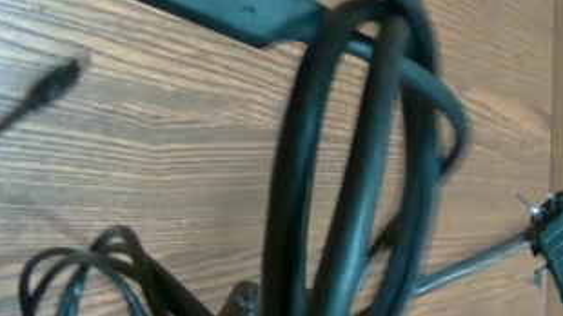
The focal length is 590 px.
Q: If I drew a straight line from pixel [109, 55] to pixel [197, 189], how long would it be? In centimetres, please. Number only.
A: 10.9
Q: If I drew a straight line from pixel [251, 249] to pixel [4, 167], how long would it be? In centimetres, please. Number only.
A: 19.0
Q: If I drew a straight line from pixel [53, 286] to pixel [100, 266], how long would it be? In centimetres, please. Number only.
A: 3.0
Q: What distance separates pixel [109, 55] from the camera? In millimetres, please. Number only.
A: 361
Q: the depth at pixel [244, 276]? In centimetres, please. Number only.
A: 44.4
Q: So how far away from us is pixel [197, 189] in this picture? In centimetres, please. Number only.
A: 41.1
